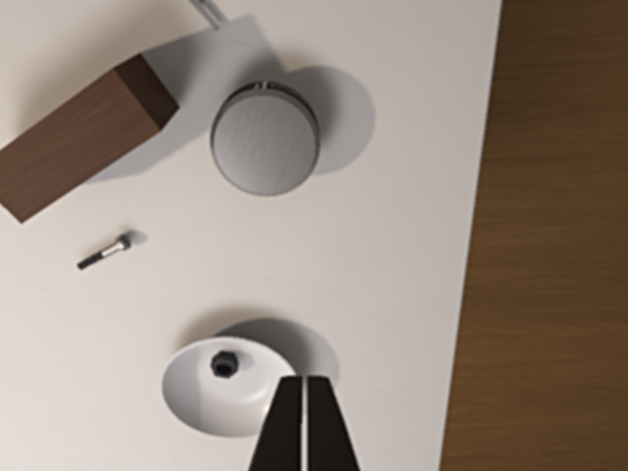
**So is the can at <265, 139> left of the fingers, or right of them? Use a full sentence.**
The can at <265, 139> lies to the gripper's left.

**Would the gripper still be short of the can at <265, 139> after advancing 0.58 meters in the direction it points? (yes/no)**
No.

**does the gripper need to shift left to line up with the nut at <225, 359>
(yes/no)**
Yes.

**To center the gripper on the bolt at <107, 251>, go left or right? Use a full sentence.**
Compared with the jaws, the bolt at <107, 251> is off to the left.

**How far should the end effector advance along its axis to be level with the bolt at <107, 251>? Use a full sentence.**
The bolt at <107, 251> lies ahead of the gripper tips, along the gripper axis, by 287 millimeters.

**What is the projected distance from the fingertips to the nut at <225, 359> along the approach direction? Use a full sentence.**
Along the gripper's pointing direction, the nut at <225, 359> lies ahead of the fingertips by 282 millimeters.

